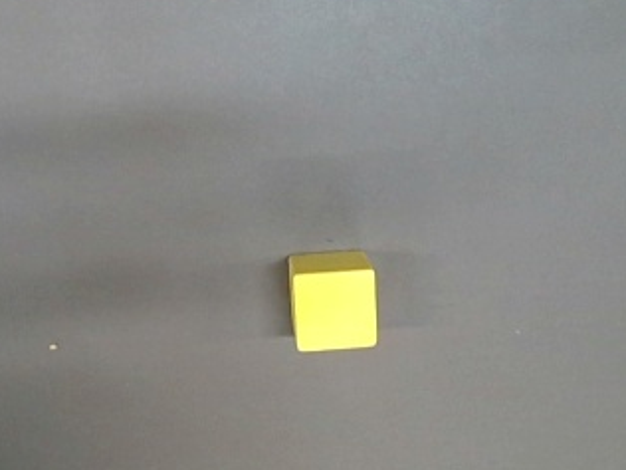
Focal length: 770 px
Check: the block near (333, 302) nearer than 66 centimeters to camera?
yes
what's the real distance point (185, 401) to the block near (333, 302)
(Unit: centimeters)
approx. 13.9 centimeters
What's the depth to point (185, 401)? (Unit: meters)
approx. 0.526 meters
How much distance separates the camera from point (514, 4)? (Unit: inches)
approx. 19.0 inches
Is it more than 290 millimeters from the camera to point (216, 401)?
yes
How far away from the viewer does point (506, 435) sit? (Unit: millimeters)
approx. 549 millimeters
